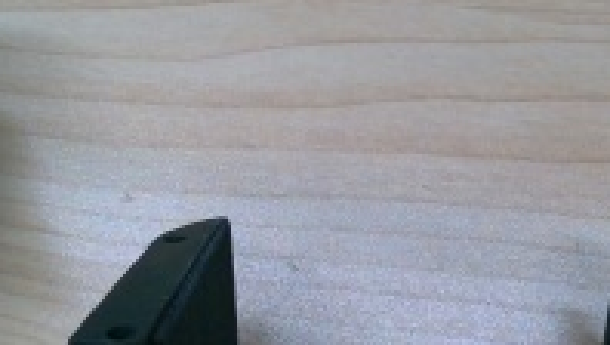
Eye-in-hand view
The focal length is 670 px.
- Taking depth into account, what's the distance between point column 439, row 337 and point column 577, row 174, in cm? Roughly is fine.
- I'd say 4 cm.
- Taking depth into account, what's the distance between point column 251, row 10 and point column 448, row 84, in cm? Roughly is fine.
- I'd say 5 cm.
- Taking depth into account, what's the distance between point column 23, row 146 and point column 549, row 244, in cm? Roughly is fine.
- I'd say 10 cm.
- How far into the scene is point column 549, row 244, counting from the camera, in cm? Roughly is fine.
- 11 cm from the camera.
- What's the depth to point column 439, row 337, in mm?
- 106 mm or so.
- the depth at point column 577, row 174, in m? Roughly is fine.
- I'd say 0.12 m.
